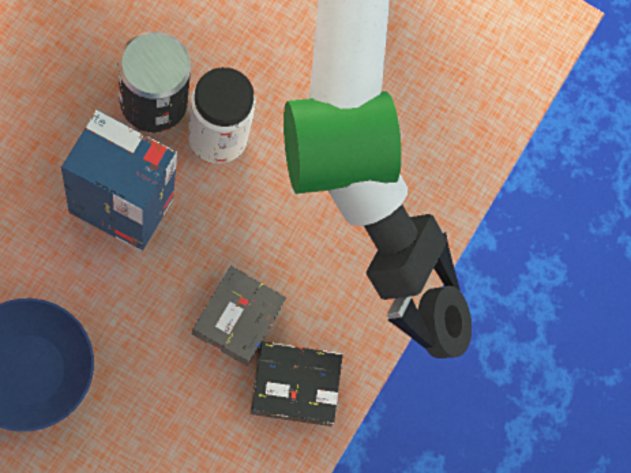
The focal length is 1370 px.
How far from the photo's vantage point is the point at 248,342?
1409 mm

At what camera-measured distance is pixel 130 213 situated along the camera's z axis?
1.33m

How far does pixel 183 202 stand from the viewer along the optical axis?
1471 millimetres

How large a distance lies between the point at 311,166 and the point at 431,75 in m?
0.42

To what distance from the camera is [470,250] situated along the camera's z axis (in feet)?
7.31

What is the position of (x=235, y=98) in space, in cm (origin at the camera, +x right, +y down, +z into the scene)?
(-8.1, -13.8, 137.4)

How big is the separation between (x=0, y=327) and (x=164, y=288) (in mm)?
173

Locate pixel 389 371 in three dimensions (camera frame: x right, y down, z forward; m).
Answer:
(0.078, 0.143, 1.450)

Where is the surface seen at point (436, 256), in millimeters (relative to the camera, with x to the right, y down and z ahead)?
(112, 19, 1269)

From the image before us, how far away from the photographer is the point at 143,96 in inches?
54.53

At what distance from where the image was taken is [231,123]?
137.1 centimetres

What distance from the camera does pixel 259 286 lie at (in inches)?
56.15

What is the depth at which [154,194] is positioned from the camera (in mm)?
1322

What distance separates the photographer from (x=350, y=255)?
1479mm

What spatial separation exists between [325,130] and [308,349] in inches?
12.73
